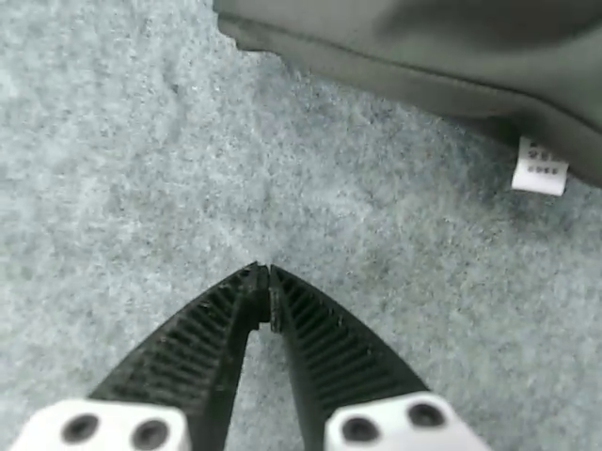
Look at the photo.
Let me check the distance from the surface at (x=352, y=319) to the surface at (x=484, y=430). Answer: Approx. 0.072 m
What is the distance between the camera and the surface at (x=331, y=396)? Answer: Approx. 0.084 m
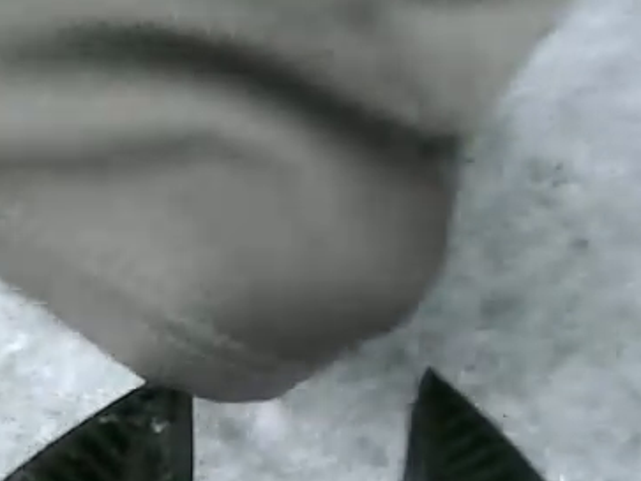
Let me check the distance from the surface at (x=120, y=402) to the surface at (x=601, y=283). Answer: Approx. 0.072 m
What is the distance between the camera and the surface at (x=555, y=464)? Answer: Approx. 0.137 m
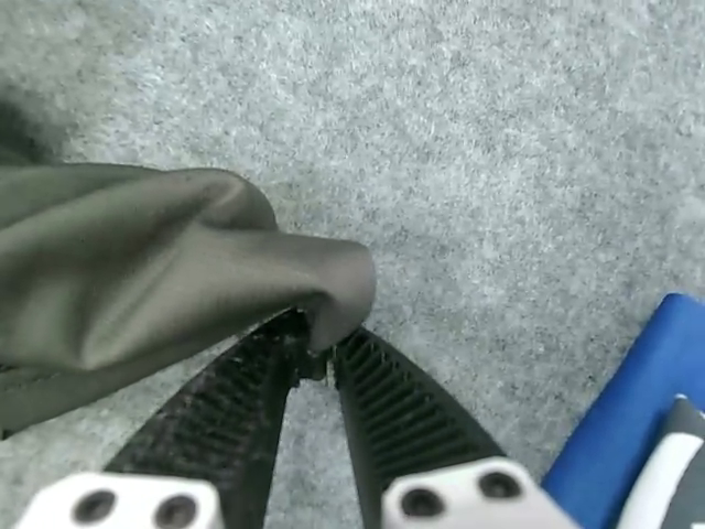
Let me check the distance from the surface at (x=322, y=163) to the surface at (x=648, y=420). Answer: Approx. 0.115 m
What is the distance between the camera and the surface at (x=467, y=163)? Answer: Approx. 0.153 m
